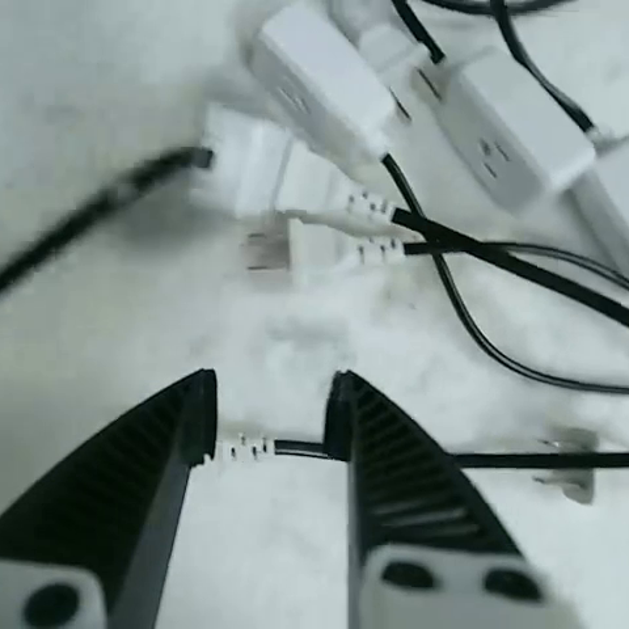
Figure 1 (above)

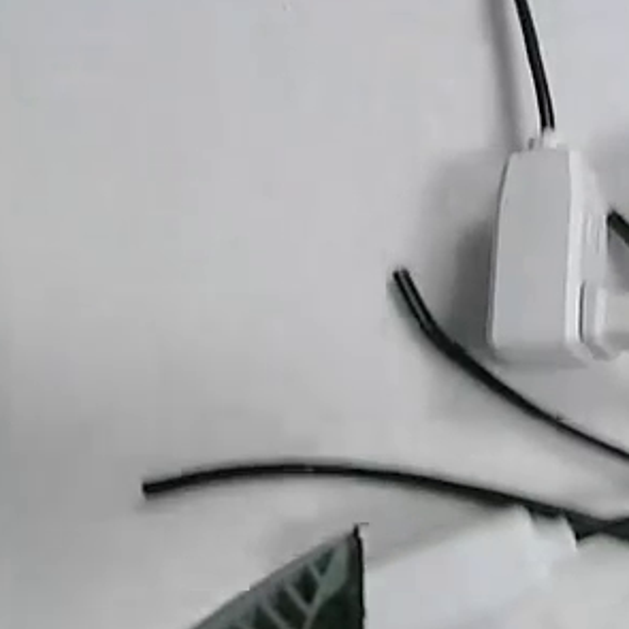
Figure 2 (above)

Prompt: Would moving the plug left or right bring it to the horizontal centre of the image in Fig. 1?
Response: left

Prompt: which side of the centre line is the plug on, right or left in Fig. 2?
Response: right

